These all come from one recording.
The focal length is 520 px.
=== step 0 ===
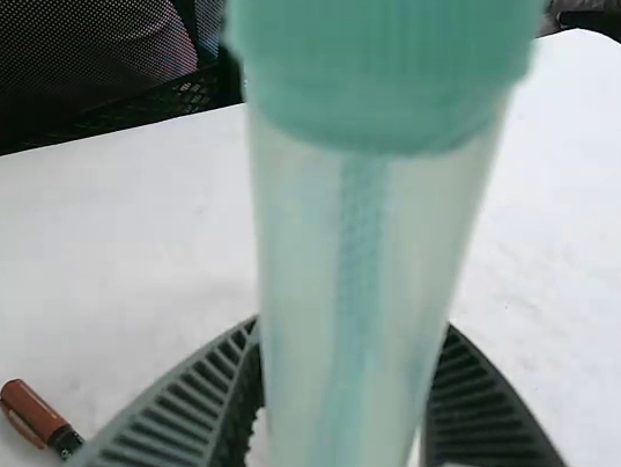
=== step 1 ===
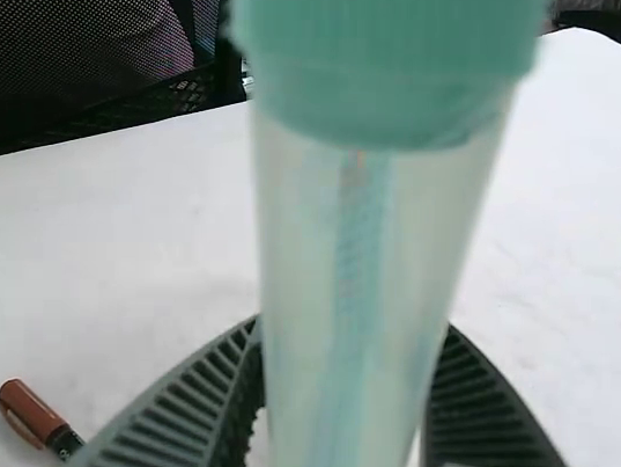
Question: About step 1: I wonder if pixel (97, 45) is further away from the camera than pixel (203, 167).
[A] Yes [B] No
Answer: A

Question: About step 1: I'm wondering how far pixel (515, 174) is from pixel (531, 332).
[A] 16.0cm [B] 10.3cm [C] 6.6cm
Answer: A

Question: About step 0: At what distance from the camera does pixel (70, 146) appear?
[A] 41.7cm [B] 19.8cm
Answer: A

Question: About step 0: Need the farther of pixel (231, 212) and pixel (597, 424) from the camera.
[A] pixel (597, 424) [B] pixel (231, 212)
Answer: B

